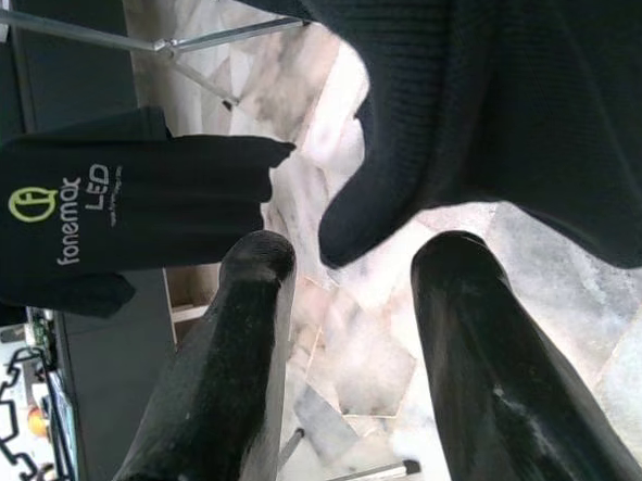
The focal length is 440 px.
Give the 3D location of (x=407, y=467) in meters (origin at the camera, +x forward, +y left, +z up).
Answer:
(0.912, -0.181, -0.473)

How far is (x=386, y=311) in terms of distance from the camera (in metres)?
0.94

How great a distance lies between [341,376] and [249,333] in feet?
3.55

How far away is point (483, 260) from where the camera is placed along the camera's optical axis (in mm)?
83

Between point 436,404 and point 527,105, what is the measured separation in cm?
5.8

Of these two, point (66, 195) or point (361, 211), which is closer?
point (361, 211)

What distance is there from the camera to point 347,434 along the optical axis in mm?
1106

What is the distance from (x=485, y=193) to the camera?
0.09 m

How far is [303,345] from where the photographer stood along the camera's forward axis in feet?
3.98

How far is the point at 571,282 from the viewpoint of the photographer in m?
0.64

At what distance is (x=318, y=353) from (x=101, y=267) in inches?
22.48

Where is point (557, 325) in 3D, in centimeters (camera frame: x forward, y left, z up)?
(66.4, -35.9, -12.9)

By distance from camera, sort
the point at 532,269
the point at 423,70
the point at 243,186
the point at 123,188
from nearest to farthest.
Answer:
the point at 423,70, the point at 532,269, the point at 123,188, the point at 243,186

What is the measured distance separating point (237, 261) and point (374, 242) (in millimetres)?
26

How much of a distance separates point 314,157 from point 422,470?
73.7cm

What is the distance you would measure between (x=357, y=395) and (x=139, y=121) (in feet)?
2.50

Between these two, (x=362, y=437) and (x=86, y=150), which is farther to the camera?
(x=362, y=437)

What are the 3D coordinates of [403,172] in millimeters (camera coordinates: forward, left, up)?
(65, -12, 10)

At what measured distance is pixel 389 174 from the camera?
0.07 metres

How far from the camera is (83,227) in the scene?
0.82 metres

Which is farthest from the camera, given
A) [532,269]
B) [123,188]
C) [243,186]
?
[243,186]

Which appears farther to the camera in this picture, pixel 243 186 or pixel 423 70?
pixel 243 186

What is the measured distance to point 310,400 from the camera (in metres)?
1.22
